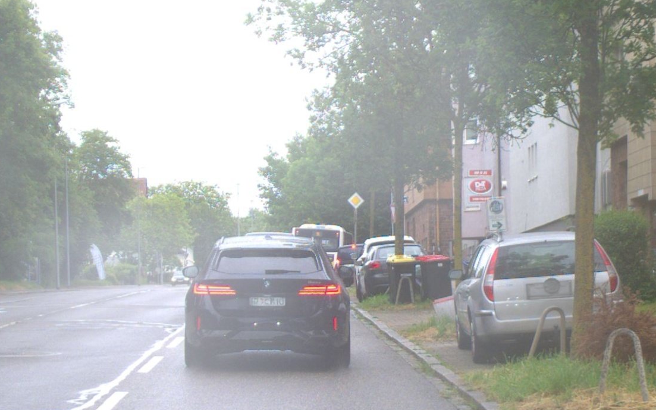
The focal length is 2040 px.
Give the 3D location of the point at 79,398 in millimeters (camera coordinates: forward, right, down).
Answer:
(18488, -2256, 1752)

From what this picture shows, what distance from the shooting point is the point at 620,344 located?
18082mm

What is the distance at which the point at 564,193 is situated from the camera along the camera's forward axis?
56934 mm

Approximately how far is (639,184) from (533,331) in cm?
2374

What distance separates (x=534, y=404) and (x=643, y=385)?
918mm

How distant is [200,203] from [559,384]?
6117mm

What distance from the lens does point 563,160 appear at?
5725 cm

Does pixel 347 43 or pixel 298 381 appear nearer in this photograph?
pixel 298 381

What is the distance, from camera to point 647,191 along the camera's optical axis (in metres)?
43.2

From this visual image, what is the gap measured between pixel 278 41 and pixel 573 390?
3168 cm

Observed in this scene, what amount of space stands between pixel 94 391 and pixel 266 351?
3.43 meters

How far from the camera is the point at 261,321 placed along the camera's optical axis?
2204 centimetres

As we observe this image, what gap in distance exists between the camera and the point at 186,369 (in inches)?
872

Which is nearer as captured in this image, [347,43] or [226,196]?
[226,196]

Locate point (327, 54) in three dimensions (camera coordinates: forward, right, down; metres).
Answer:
(46.76, -0.02, -3.43)

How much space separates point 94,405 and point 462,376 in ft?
16.4

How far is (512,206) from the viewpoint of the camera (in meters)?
72.6

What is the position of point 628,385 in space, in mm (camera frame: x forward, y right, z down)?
(17234, 2543, 1514)

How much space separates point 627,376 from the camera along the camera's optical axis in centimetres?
1725

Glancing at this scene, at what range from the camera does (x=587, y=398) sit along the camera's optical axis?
16690 mm
